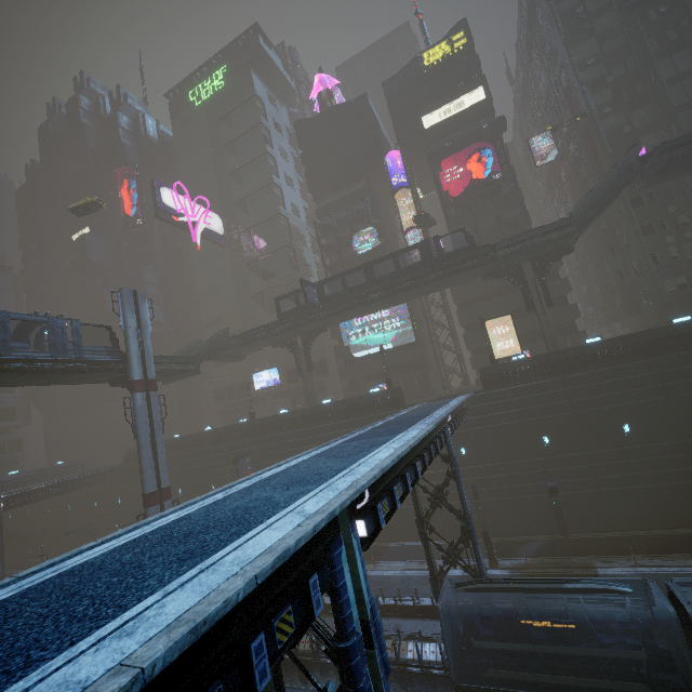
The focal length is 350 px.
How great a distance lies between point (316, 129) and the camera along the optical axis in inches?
2035

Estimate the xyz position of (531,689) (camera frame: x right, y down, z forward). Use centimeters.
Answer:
(679, 1257, 1266)

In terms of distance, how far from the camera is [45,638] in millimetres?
3293

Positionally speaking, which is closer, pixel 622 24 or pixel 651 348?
pixel 651 348

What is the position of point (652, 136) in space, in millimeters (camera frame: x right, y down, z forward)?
(31534, -21523, 35594)

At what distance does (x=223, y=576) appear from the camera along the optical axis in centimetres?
385

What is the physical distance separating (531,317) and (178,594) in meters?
41.9

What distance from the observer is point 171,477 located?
45062mm

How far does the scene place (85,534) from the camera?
4953cm

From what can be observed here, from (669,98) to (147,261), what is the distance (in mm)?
81861

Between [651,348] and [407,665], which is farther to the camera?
[651,348]

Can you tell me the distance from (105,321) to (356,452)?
79.4m

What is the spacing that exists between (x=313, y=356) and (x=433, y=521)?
30279 mm

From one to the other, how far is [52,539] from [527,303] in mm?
75718

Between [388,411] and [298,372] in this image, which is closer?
[388,411]

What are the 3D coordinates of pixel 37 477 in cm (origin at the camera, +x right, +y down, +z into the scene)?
(-4790, 2038, 5369)

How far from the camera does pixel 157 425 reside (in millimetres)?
29016

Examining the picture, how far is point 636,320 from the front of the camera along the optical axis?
1578 inches

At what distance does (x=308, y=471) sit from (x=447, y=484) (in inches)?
506

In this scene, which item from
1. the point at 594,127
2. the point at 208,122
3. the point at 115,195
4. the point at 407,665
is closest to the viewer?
the point at 407,665

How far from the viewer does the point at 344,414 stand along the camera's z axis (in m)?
36.0

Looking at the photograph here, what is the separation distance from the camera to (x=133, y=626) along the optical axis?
3150mm

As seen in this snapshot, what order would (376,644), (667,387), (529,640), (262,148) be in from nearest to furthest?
1. (376,644)
2. (529,640)
3. (667,387)
4. (262,148)
